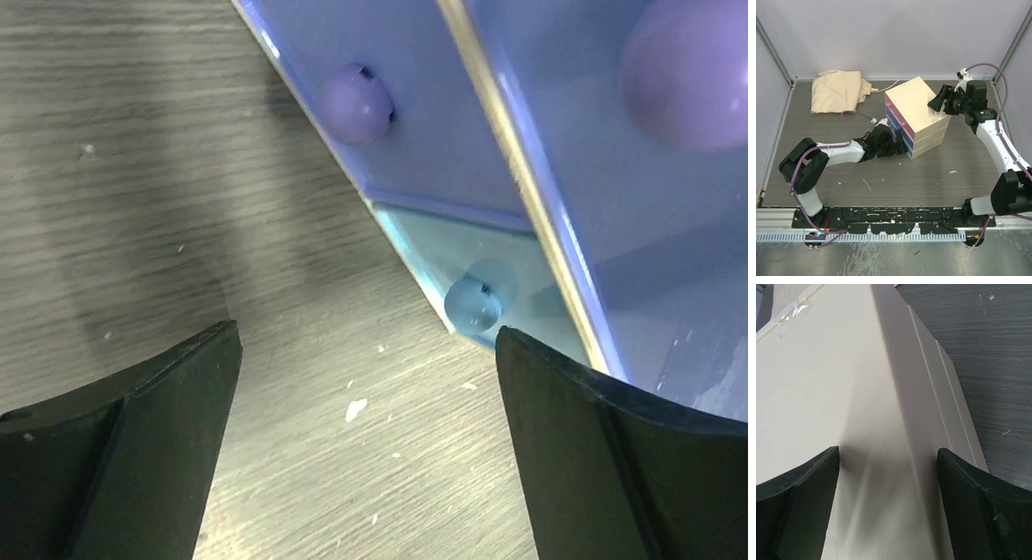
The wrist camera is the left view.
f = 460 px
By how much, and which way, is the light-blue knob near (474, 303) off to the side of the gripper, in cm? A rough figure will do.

4 cm to the right

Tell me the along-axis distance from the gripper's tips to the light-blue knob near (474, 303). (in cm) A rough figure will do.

1 cm

